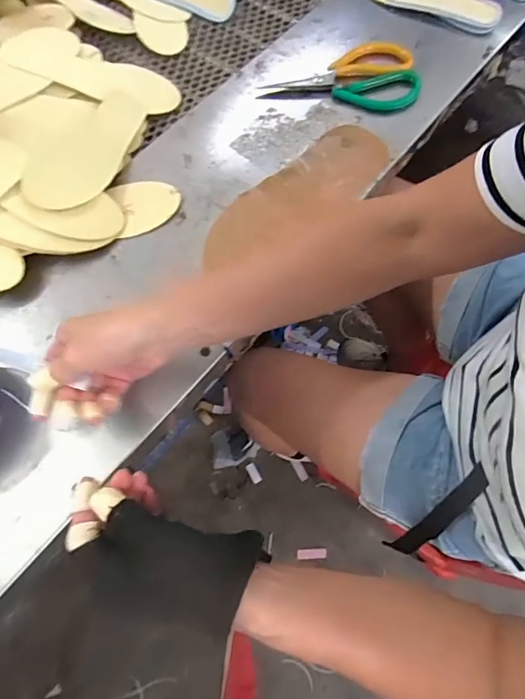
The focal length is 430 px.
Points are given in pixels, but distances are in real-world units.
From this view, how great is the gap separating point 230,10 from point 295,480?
0.948 meters

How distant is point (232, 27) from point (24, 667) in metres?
1.264

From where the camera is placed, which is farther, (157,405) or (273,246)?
(157,405)

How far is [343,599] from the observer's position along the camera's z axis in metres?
0.306

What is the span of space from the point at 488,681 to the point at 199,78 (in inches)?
26.33

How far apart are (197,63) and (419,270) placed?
455 millimetres

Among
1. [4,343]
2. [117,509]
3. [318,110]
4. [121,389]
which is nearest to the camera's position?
[117,509]

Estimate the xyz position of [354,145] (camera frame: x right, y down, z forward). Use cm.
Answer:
(10.6, -23.4, 46.1)

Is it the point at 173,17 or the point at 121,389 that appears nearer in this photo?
the point at 121,389

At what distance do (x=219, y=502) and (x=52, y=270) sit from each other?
75.7 cm

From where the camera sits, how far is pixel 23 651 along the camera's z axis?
0.987 metres

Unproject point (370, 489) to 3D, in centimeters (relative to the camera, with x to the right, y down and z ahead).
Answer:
(12.6, 15.9, 49.2)

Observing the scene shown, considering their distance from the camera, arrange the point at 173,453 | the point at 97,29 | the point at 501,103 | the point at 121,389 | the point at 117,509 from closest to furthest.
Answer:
the point at 117,509
the point at 121,389
the point at 97,29
the point at 173,453
the point at 501,103

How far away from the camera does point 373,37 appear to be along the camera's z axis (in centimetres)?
50.3

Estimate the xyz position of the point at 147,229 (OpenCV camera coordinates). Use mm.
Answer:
(-120, -129, 453)

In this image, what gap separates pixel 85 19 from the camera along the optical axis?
1.864 ft

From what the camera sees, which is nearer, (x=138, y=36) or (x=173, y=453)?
(x=138, y=36)

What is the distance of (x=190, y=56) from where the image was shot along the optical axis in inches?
21.99

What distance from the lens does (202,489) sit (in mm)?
1065

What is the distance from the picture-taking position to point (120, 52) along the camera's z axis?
56.8 centimetres

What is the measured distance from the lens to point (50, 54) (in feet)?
1.608

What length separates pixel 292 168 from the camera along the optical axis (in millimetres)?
460

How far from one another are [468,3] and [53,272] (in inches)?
24.08
